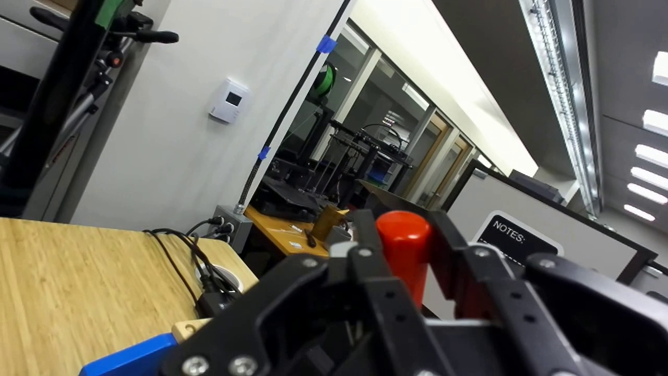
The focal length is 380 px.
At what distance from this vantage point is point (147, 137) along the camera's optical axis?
41.33 inches

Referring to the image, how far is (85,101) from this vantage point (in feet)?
2.881

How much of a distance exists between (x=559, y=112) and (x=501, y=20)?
3.807 feet

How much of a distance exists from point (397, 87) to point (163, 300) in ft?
14.610

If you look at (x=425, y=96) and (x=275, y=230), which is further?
(x=425, y=96)

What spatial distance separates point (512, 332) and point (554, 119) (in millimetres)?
4632

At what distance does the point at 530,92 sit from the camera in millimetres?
3854

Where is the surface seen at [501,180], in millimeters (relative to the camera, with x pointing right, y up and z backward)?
(304, 16, -694)

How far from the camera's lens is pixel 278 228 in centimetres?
139.0

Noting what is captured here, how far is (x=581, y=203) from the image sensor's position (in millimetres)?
5430

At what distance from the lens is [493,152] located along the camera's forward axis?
522.6 centimetres

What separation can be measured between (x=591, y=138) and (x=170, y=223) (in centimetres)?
459.0

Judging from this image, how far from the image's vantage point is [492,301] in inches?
3.80

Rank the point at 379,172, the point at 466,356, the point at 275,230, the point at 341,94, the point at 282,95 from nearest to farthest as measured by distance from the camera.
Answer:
the point at 466,356
the point at 282,95
the point at 275,230
the point at 379,172
the point at 341,94

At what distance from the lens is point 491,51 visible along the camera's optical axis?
3.623 m

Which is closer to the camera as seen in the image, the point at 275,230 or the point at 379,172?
the point at 275,230

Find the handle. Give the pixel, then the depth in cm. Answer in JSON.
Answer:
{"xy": [404, 242], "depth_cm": 15.2}

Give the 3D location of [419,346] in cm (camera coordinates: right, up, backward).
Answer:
(1.7, -3.1, -7.7)
